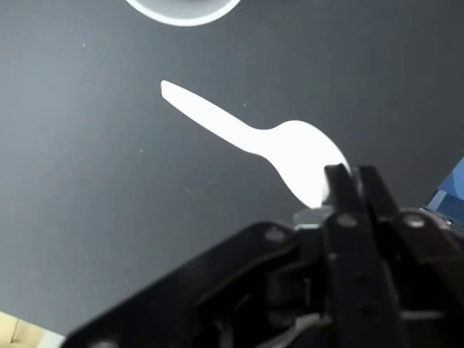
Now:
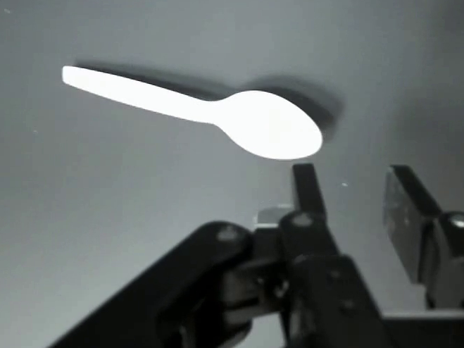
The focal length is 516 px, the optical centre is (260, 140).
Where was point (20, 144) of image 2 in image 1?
out of view
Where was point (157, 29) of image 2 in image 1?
[42, 55]
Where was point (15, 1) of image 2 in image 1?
out of view
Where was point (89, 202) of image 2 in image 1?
out of view
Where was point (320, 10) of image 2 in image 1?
[138, 68]
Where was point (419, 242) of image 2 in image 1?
on the gripper
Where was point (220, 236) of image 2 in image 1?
on the gripper
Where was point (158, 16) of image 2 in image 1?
[44, 49]
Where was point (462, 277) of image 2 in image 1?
on the gripper
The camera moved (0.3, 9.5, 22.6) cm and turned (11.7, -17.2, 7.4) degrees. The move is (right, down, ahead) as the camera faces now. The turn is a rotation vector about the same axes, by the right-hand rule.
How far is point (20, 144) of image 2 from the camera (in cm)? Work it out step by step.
Same point in image 1: out of view, so can't triangulate
Depth by eye ≈ 31.8 cm
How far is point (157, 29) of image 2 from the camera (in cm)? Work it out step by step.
Same point in image 1: (42, 55)
Lens distortion: small
With the camera's turn undone = (42, 55) rotated by (-11.7, 17.2, -7.4) degrees = (208, 181)
Disparity in y = 181 - 29 = 152 px
Pixels from centre = 181 - 140 = 41 px
Depth = (focal length · move down - pixels from centre · move ahead) / disparity = (516 · 9.5 - 41 · 22.6) / 152 = (4902 - 926.6) / 152 = 3975.4 / 152 = 26.2 cm
